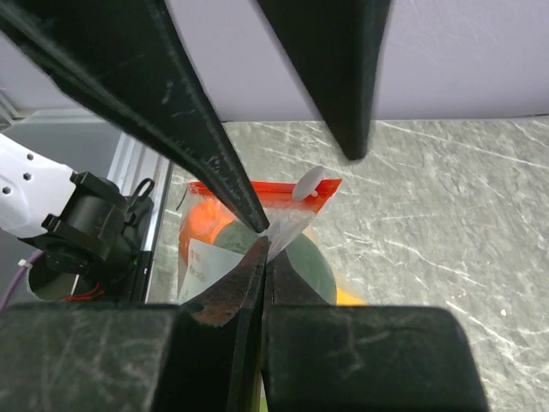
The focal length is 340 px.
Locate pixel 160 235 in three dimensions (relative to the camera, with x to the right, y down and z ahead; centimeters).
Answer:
(-16.3, 4.2, 45.7)

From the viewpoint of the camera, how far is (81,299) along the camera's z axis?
0.400 metres

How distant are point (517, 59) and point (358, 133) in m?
0.593

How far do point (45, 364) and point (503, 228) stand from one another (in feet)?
1.782

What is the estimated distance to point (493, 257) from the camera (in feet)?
1.439

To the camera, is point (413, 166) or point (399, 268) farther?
point (413, 166)

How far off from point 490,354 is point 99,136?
0.630m

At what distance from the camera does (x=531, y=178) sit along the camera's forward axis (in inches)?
20.08

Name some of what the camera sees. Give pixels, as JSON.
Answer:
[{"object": "orange-red zip strip", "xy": [257, 190]}]

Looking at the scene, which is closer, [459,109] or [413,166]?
[413,166]

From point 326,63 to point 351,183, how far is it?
1.373 feet

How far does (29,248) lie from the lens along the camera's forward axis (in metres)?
0.444

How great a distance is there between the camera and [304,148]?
0.541 metres

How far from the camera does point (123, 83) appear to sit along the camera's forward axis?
6.0 cm

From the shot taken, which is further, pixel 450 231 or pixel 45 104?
pixel 45 104

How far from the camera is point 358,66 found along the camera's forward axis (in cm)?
9.0

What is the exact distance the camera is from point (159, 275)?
16.75 inches

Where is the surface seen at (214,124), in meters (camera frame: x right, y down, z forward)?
(-0.015, -0.018, 0.078)
